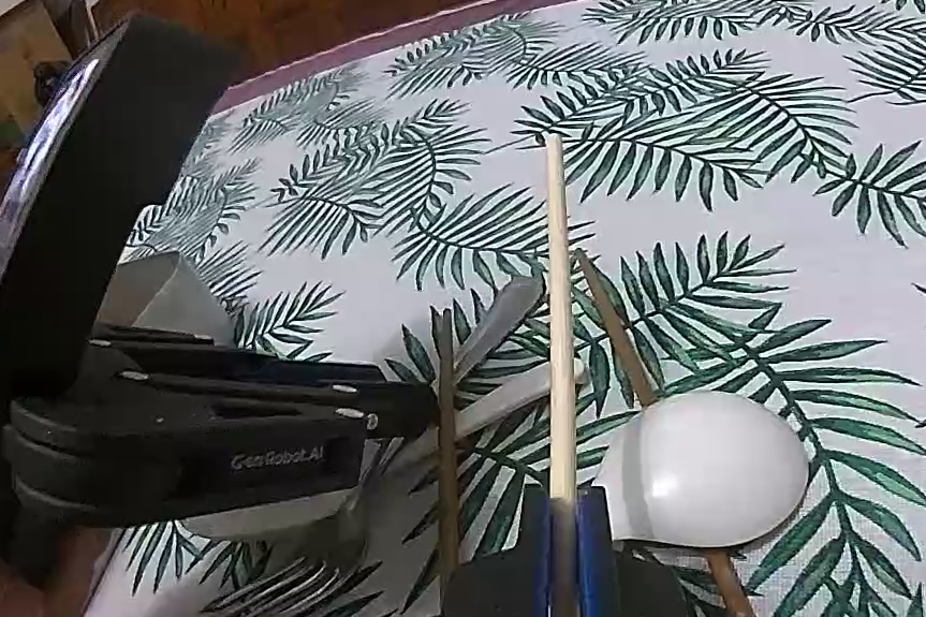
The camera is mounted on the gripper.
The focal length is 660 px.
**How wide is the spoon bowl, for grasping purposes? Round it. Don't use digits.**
six centimetres

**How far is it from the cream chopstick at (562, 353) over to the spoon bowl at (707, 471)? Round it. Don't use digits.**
five centimetres

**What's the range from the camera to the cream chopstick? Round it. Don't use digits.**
fifteen centimetres

